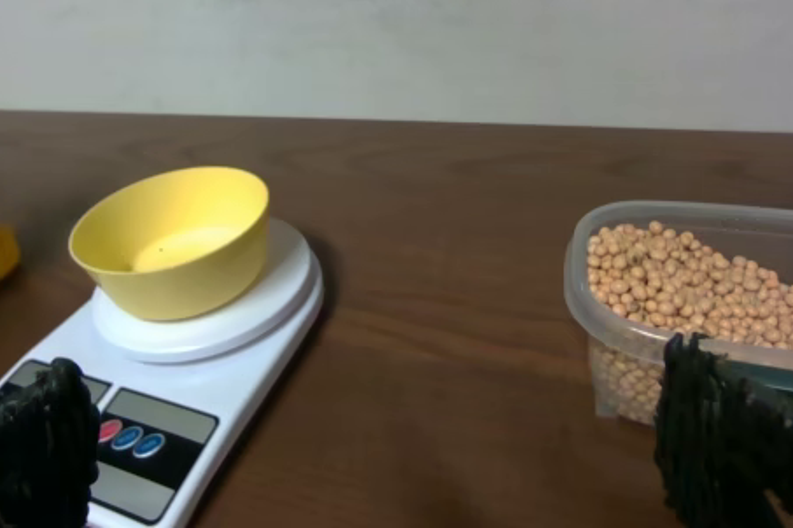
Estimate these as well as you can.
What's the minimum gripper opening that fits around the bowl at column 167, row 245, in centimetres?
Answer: 9.9 cm
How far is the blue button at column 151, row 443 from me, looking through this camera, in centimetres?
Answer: 27.5 cm
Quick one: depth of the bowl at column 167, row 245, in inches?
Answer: 14.9 in
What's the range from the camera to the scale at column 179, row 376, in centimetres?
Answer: 30.8 cm
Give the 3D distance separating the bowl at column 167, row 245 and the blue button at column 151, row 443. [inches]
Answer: 5.5 in
